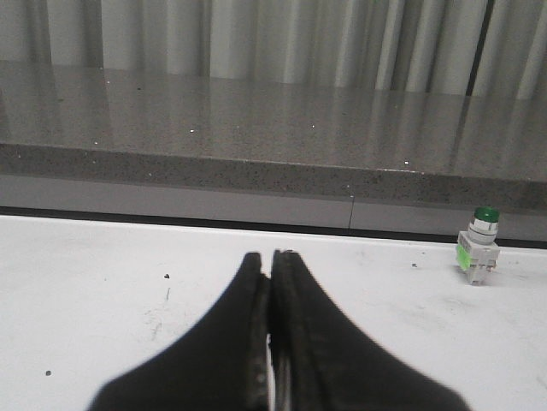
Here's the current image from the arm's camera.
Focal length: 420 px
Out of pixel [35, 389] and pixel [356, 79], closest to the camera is pixel [35, 389].
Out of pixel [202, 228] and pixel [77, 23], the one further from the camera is pixel [77, 23].
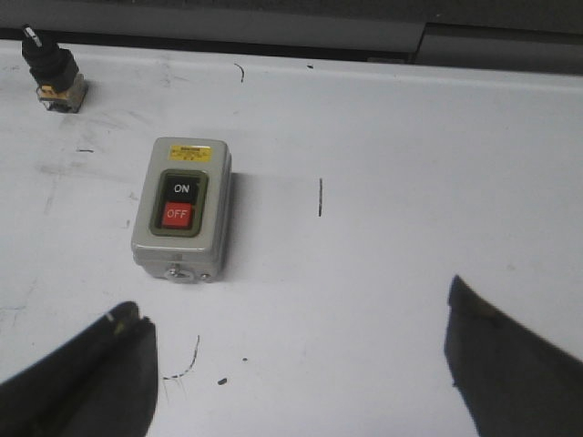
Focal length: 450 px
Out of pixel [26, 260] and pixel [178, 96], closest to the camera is pixel [26, 260].
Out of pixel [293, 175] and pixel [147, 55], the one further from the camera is pixel [147, 55].
